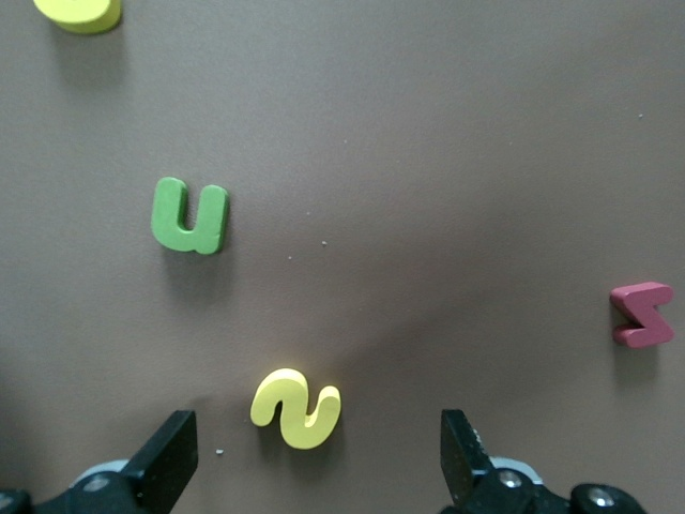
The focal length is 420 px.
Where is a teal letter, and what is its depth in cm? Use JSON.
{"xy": [206, 238], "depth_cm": 14.2}
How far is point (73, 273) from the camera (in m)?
0.143
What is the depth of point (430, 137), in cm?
15.4
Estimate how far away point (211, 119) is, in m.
0.144
